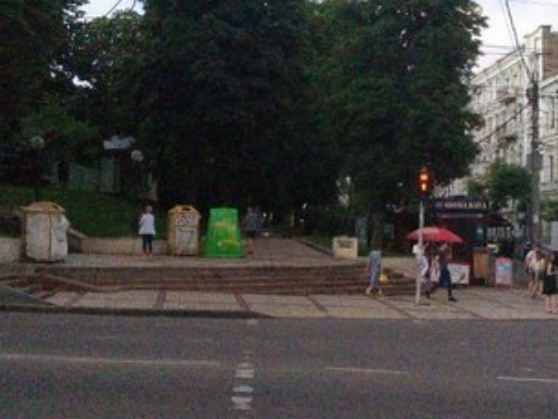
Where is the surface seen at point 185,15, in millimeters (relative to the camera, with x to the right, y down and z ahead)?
(-3307, -6906, 34989)

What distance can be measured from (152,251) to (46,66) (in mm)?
7023

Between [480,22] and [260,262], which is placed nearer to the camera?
[260,262]

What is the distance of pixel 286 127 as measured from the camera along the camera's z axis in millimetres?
37000

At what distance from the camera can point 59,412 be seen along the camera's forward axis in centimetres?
879

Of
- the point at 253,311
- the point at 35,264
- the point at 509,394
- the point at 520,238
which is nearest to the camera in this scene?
the point at 509,394

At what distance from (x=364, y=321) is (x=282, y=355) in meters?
7.60

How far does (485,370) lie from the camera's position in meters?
12.9

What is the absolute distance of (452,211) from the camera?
33709mm

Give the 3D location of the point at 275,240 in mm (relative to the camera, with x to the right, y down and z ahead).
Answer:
(-153, 1413, 44532)

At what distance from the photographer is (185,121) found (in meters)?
35.1

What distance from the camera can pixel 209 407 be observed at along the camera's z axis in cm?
930

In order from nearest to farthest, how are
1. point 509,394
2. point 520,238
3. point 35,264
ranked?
1. point 509,394
2. point 35,264
3. point 520,238

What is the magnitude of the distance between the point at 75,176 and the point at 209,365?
47.2m

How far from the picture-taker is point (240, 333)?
16804mm

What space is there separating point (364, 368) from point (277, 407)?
3.29m

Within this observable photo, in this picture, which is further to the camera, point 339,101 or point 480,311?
point 339,101

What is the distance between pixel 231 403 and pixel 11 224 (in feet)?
89.4

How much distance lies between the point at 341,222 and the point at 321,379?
41.3 meters

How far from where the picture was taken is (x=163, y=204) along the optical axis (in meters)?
48.9

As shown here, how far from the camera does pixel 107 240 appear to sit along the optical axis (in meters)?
33.9

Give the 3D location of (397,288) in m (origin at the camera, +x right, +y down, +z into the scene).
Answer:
(3.66, 2.42, 29.89)
